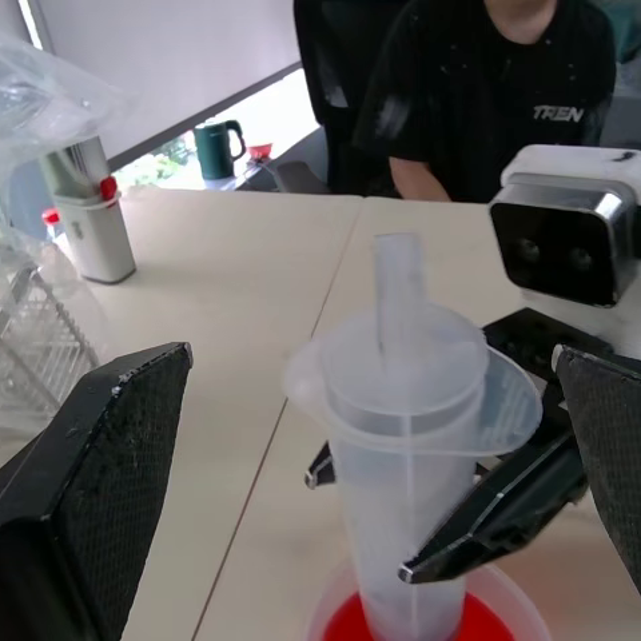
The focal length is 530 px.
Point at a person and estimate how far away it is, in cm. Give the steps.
Position in the image: (496, 94)
Edge pixels: (363, 101), (609, 101)
Span in the image = 609 - 363 = 246 px
Physical span ≈ 41.6 cm
Depth = focal length · physical span / span in the image = 530 · 41.6 / 246 = 89.6 cm
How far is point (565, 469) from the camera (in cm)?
14.2
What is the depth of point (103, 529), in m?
0.065
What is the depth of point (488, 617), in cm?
22.3
